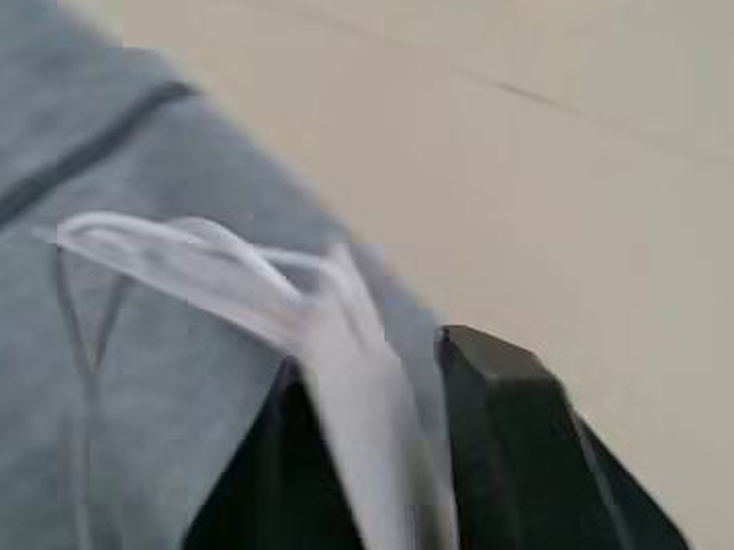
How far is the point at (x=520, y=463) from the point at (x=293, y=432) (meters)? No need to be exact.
approx 0.02 meters
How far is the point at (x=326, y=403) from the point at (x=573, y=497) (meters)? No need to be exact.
approx 0.02 meters
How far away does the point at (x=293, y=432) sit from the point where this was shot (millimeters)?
Somewhere near 67 millimeters.
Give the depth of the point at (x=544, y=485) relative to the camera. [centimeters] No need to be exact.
Roughly 6 centimeters.
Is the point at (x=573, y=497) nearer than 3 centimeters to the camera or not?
No
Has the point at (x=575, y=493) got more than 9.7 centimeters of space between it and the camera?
No
